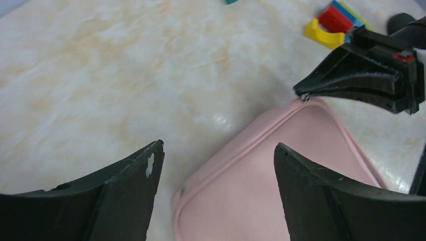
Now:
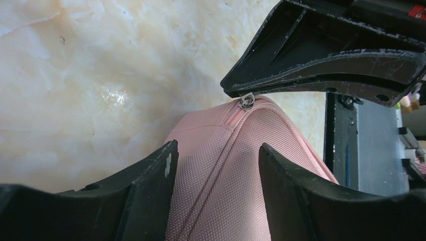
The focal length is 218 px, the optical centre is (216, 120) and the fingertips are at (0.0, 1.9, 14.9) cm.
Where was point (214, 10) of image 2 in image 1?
[312, 61]
